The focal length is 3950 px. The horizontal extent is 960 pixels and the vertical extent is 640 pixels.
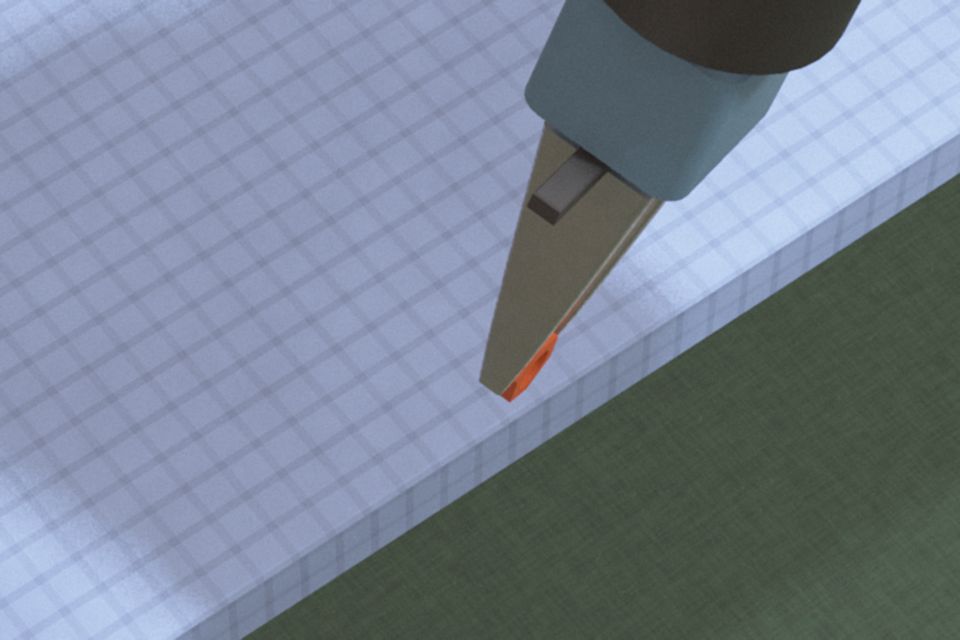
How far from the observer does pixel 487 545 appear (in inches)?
82.94

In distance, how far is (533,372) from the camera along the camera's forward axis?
1.06 meters

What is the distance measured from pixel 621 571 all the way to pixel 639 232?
108.8cm

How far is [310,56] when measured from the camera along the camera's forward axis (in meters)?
1.30

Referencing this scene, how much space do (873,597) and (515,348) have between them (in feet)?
3.58

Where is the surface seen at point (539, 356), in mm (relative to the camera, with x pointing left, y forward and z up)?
(-16, 1049, -10)

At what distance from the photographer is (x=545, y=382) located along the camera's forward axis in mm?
1231

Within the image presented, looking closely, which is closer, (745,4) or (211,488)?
(745,4)

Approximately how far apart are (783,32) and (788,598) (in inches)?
47.21

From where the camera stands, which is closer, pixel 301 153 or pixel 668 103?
pixel 668 103

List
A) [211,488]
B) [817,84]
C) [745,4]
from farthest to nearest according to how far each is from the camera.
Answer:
1. [817,84]
2. [211,488]
3. [745,4]

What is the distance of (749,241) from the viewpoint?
4.136ft

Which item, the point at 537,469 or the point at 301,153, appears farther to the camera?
the point at 537,469

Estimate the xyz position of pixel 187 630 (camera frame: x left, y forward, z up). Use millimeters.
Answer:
(88, 1185, -93)

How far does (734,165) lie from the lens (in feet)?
4.19

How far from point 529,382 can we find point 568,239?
7.9cm

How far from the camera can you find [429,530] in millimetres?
2111

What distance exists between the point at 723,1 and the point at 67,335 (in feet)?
1.27

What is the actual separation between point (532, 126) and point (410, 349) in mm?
94

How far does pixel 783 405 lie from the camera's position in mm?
2156

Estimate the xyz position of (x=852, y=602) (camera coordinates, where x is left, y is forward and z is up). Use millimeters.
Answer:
(-197, 2091, -150)

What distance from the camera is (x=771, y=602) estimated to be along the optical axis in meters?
2.09

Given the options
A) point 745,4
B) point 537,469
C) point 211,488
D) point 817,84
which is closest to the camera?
point 745,4
